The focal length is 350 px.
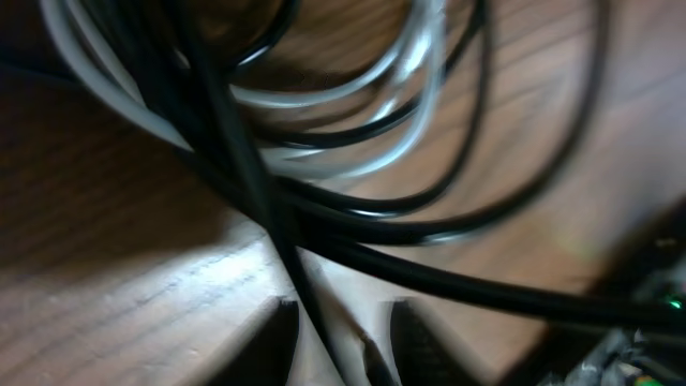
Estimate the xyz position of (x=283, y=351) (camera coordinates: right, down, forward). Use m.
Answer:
(-0.013, 0.032, 0.070)

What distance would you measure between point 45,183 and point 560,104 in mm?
195

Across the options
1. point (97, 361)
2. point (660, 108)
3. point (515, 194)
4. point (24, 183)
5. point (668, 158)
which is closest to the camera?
point (24, 183)

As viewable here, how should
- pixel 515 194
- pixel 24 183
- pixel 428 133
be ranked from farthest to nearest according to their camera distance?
pixel 515 194
pixel 428 133
pixel 24 183

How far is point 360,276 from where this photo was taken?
0.467 feet

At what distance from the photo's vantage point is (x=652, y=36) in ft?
0.596

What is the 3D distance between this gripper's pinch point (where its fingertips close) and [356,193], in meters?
0.045

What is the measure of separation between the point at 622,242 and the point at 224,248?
0.302 metres

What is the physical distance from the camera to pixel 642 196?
25.5 centimetres

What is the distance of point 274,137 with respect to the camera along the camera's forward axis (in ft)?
0.337

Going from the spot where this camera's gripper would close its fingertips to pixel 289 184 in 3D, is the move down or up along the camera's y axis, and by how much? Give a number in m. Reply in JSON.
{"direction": "up", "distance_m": 0.036}

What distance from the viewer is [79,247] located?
0.088m

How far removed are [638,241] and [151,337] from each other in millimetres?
353

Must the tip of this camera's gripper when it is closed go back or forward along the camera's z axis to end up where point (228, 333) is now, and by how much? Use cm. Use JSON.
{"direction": "forward", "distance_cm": 2.5}

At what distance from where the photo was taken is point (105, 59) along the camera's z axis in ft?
0.245

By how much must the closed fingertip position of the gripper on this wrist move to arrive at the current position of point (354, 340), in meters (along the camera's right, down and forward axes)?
(0.005, 0.031, 0.059)

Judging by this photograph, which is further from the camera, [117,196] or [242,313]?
[242,313]

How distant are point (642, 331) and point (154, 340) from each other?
31.7 cm

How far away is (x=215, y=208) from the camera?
0.334 ft

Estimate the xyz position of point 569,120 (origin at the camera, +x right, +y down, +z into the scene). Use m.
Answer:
(0.112, -0.037, 0.173)

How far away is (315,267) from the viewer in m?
0.129

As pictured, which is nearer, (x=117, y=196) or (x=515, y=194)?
(x=117, y=196)

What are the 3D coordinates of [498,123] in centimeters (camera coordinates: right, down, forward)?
(6.5, -3.0, 14.8)

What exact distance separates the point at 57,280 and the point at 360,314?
0.347 feet

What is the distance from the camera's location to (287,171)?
109 mm
